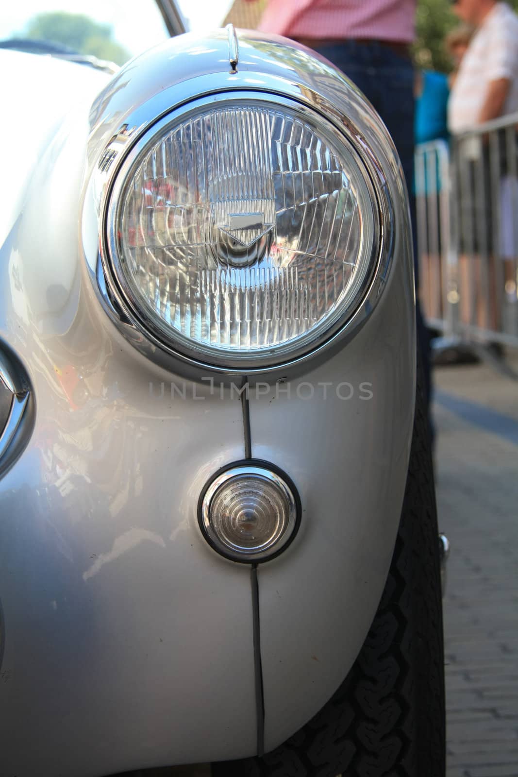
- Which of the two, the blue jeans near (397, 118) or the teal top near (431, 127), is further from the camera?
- the teal top
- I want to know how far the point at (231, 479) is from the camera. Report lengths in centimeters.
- 165.4cm
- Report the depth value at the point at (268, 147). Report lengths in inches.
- 65.1in
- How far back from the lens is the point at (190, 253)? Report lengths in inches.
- 65.2in
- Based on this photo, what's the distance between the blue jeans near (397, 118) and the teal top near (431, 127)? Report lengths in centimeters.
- 211.2cm
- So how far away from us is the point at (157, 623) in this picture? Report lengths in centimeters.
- 165.1cm
